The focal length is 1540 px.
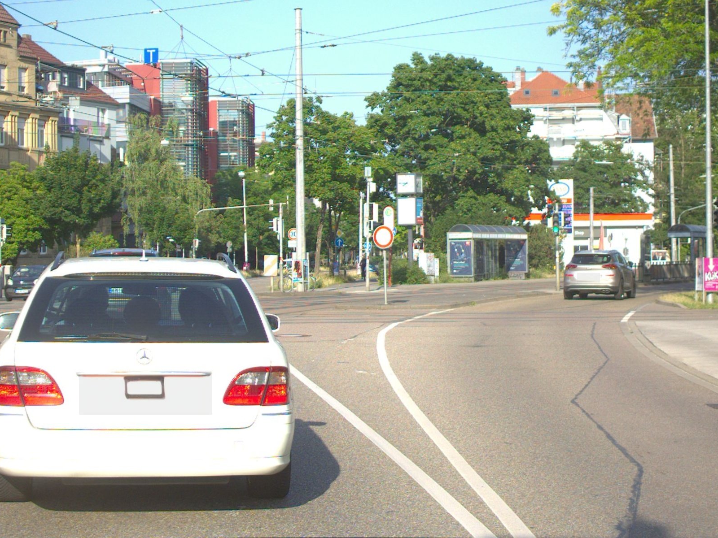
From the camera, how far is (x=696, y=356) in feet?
71.6

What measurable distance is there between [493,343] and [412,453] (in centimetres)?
1368

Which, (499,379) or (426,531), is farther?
(499,379)

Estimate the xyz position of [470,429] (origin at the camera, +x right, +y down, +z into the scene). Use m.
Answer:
(0.97, 1.39, 13.43)

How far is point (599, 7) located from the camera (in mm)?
47081

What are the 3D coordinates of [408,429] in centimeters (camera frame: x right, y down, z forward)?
(43, 139, 1338)

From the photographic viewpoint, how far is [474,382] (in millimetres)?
17955

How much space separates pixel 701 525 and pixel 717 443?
152 inches

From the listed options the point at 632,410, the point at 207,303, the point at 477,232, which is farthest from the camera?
the point at 477,232

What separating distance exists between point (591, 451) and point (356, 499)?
9.85ft

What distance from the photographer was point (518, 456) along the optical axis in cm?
1171

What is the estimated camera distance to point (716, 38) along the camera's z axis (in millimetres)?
44328

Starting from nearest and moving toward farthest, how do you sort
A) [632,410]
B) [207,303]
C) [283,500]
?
[207,303]
[283,500]
[632,410]

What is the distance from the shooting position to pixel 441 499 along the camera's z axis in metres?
9.72

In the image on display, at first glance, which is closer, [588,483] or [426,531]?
[426,531]

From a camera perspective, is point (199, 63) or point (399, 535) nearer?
point (399, 535)

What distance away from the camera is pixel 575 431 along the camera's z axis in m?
13.5

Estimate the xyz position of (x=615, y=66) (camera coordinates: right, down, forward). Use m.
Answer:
(7.91, -6.21, 47.51)

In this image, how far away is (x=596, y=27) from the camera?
49.3 m

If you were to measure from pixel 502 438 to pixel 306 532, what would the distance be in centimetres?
457

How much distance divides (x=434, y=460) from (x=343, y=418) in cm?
280

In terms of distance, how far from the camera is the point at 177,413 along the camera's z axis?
8.07 m

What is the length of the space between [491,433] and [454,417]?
122 cm
